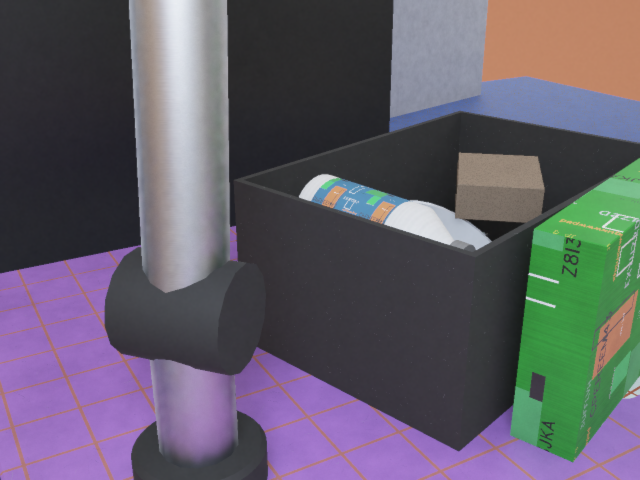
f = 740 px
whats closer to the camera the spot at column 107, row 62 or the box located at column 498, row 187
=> The box located at column 498, row 187
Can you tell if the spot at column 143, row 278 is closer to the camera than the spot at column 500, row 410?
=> Yes
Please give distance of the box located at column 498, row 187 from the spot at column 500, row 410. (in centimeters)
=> About 23.1 cm
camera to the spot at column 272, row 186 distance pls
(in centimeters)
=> About 72.0 cm
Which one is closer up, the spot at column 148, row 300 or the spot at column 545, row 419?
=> The spot at column 148, row 300
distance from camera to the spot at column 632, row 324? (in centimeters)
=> About 61.7 cm
